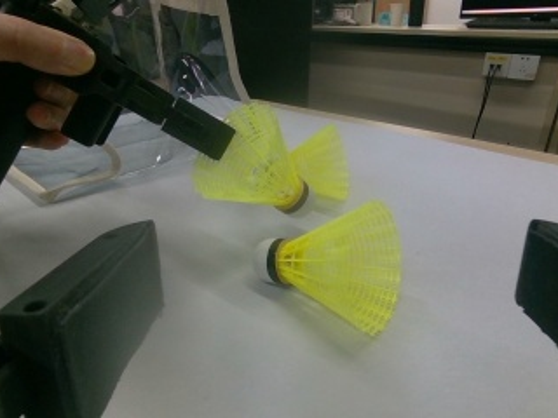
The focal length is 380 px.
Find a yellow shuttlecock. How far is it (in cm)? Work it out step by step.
Location: (326, 274)
Endpoints: (319, 228), (354, 325)
Size in pixels = sqrt((354 - 319)**2 + (325 - 228)**2) = 103 px
True size ~ 5.3 cm
Depth = focal length * true size / size in pixels = 380 * 5.3 / 103 = 19.6 cm
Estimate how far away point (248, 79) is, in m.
1.20
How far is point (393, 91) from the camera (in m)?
1.70
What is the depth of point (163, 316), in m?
0.20
